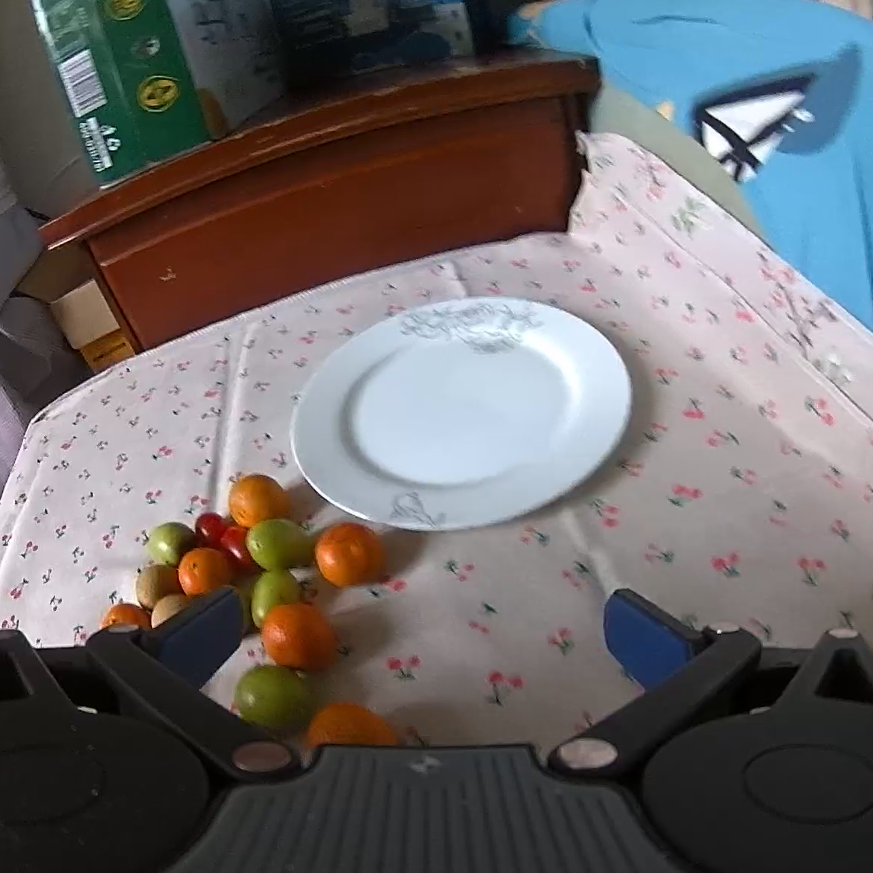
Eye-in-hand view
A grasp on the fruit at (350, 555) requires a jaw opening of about 3.3 cm.
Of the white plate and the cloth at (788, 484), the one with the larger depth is the white plate.
